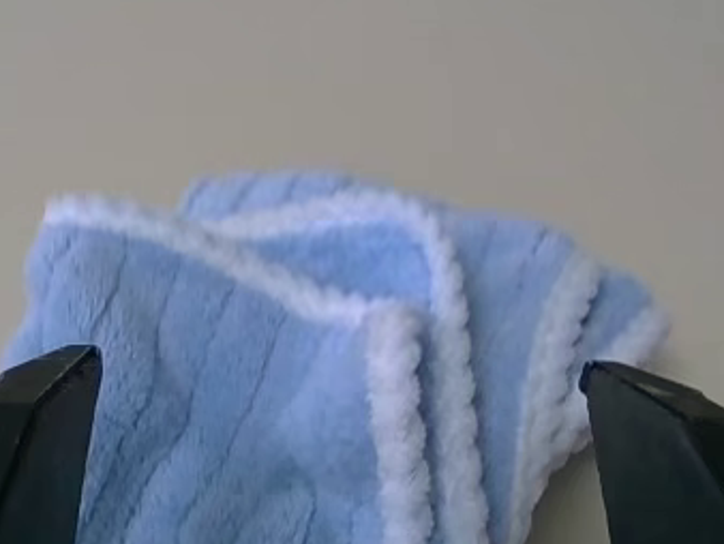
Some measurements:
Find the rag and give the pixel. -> 313,455
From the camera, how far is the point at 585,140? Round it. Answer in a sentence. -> That's 10 in.
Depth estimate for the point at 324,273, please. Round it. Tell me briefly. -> 7 in or so.
